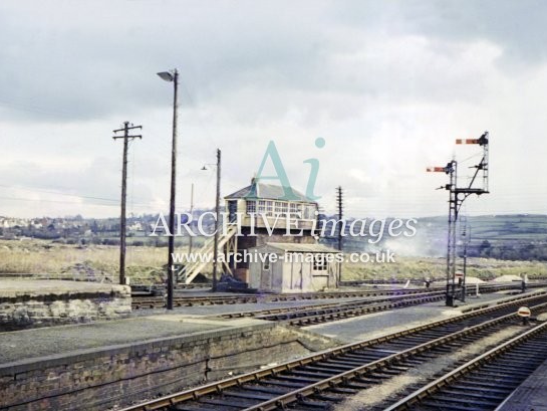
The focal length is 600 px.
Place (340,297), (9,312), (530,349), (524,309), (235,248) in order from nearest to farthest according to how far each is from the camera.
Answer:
(9,312) → (530,349) → (524,309) → (340,297) → (235,248)

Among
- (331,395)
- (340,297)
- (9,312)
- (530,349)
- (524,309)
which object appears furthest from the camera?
(340,297)

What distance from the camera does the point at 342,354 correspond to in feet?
51.4

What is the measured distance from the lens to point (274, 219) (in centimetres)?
4328

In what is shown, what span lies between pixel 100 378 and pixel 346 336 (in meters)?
10.5

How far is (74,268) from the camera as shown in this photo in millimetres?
42986

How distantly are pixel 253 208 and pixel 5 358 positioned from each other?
33.3m

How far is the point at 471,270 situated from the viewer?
76.1 meters

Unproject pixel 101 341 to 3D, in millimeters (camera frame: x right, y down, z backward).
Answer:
(-3437, 2715, -12120)

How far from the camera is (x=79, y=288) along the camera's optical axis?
16.0m

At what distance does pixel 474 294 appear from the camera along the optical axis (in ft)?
134

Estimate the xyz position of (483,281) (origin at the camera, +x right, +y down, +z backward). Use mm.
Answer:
(20823, 7576, -59522)

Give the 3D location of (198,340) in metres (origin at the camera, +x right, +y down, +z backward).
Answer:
(-1.58, 2.83, -12.70)

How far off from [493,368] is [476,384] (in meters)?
2.26

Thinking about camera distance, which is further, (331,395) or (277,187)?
(277,187)

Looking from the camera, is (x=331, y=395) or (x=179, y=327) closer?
(x=331, y=395)

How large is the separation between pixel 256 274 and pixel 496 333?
19.0 metres

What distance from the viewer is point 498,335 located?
21.3 m

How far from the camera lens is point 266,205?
1704 inches

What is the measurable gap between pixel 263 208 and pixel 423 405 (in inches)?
1284

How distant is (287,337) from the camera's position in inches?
624

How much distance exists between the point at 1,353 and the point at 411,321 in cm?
1710

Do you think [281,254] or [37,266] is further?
[37,266]
